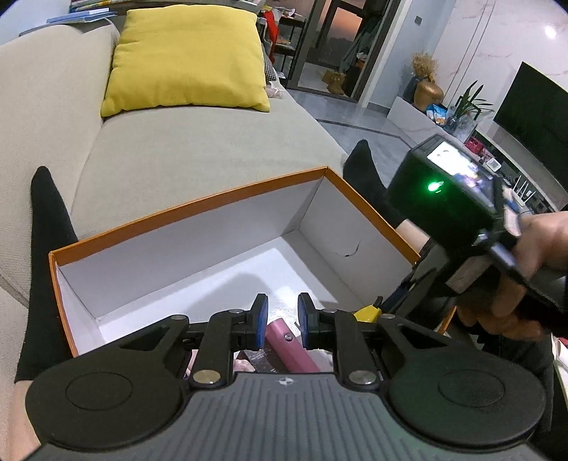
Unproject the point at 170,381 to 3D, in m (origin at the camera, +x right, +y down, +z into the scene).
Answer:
(-0.028, 0.035, 0.054)

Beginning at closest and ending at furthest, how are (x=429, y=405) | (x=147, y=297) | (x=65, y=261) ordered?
1. (x=429, y=405)
2. (x=65, y=261)
3. (x=147, y=297)

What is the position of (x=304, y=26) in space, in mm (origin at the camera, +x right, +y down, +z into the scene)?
(157, -1737, 1663)

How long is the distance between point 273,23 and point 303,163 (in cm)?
132.0

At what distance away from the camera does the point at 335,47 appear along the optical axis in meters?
2.860

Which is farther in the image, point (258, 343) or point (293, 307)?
point (293, 307)

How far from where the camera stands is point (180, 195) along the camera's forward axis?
376mm

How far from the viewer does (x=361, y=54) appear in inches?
101.48

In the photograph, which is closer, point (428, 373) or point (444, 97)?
point (428, 373)

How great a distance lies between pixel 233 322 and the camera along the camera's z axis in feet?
0.323

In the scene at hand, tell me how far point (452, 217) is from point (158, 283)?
0.257 metres

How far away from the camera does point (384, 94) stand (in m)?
2.476

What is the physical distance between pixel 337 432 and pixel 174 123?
0.602 metres

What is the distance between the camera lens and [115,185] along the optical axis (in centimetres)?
35.9

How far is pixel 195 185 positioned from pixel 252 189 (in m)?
0.195

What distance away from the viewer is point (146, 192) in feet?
1.197

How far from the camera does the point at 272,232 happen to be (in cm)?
33.6

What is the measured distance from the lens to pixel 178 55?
517mm

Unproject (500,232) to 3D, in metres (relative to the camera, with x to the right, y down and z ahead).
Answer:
(0.119, -0.004, 0.113)

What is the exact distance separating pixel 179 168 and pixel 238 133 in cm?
17.9

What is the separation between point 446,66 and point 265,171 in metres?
2.727

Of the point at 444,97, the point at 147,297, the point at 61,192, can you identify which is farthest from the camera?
the point at 444,97
